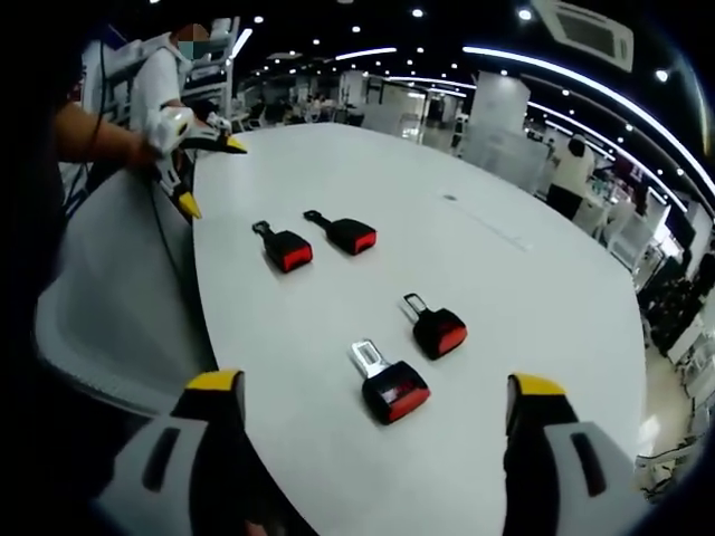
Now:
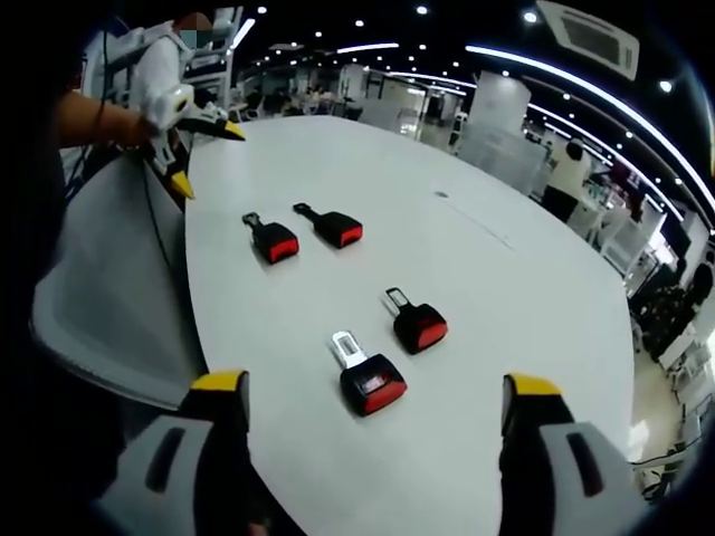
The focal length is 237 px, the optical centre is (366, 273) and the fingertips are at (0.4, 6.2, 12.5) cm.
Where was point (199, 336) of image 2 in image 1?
[212, 348]
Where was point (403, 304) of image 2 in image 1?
[422, 309]
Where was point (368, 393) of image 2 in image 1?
[392, 402]
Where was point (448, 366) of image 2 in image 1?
[469, 370]
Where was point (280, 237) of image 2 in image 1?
[294, 245]
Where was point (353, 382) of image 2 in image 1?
[376, 391]
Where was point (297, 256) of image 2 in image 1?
[311, 264]
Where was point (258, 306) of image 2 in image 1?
[273, 316]
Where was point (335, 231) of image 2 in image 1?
[349, 238]
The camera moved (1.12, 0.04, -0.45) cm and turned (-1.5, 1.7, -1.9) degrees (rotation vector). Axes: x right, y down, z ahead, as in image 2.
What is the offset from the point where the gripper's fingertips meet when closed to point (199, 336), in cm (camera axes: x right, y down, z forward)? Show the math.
Same point in image 1: (212, 348)
Lens distortion: too large to triangulate
Depth ≈ 21.0 cm
Right of the camera ≈ -18.7 cm
Down from the camera ≈ 7.1 cm
From the fingertips = (right, down, depth) − fingertips = (-18.7, 7.1, 21.0) − (0.4, 6.2, 12.5) = (-19.1, 0.9, 8.5) cm
Between the fingers? no
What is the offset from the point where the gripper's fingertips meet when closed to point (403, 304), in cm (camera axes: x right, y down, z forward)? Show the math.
Same point in image 1: (422, 309)
Lens distortion: small
Corrected for the turn = (422, 309) rotated by (1.5, -1.7, 1.9) degrees = (413, 304)
Shift in x = 413 − 403 = 10 px
Pixels from centre = 413 − 366 = 47 px
Depth = (focal length × move right − pixels from centre × move ahead) ÷ shift = (237 × 1.12 − 47 × (-0.45)) ÷ 10 = (265.44 − (-21.15)) ÷ 10 = 286.59 ÷ 10 = 28.7 cm
Right of the camera = (x − centre x) × depth ÷ focal length = (403 − 366) × 28.7 ÷ 237 = 4.5 cm
Down from the camera = (y − centre y) × depth ÷ focal length = (304 − 273) × 28.7 ÷ 237 = 3.8 cm
From the fingertips = (right, down, depth) − fingertips = (4.5, 3.8, 28.7) − (0.4, 6.2, 12.5) = (4.1, -2.4, 16.2) cm
Between the fingers? no
